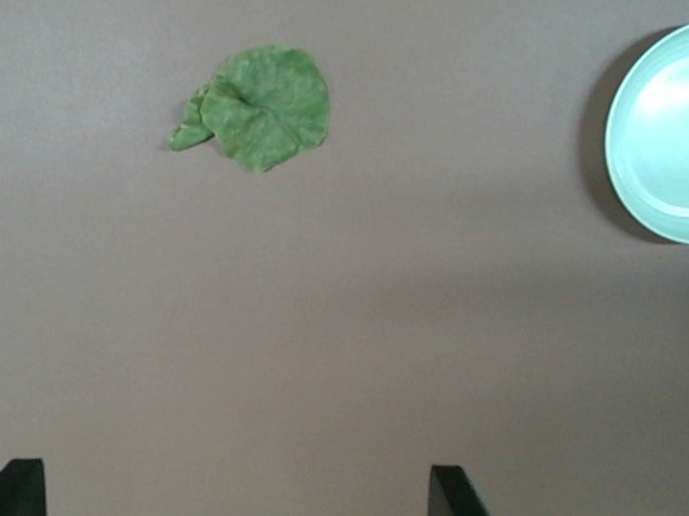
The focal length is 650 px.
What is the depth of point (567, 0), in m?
0.571
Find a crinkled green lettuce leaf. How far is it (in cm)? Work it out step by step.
Position in the image: (264, 105)
Endpoints: (198, 89), (326, 123)
Size in pixels = sqrt((326 - 198)^2 + (123 - 89)^2) = 132 px
Actual size: about 11.9 cm
Distance from the camera = focal length * actual size / size in pixels = 650 * 11.9 / 132 = 58.6 cm
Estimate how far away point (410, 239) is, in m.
0.611
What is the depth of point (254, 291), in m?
0.620
